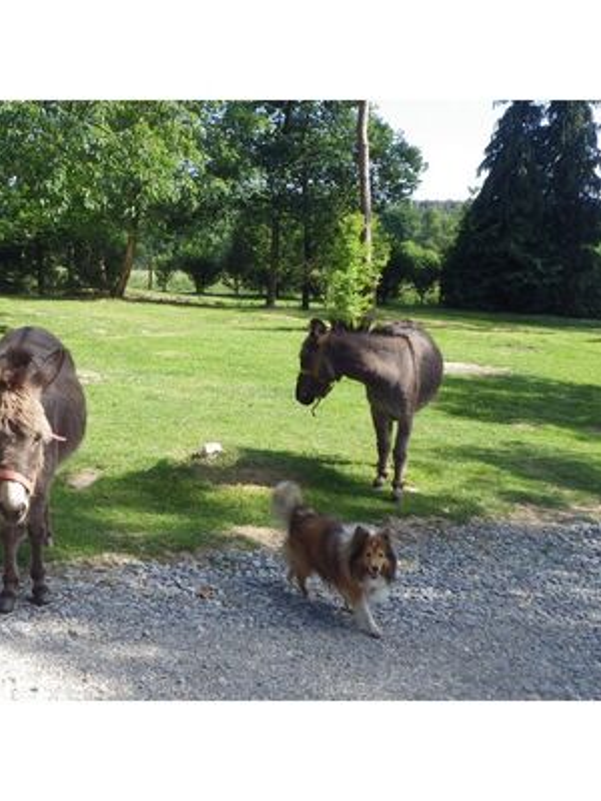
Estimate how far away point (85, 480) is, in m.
8.03
